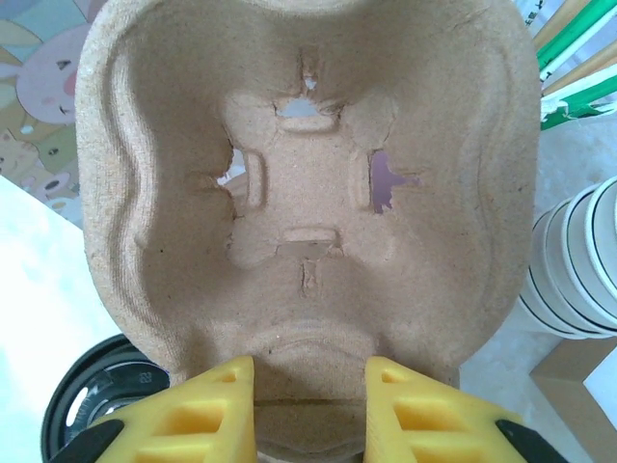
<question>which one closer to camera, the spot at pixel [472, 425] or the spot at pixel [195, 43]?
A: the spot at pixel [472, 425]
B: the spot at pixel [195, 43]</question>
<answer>A</answer>
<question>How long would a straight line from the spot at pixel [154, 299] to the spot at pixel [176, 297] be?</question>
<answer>6 millimetres</answer>
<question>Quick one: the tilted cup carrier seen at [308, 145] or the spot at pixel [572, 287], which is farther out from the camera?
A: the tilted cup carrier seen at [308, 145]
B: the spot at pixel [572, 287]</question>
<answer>B</answer>
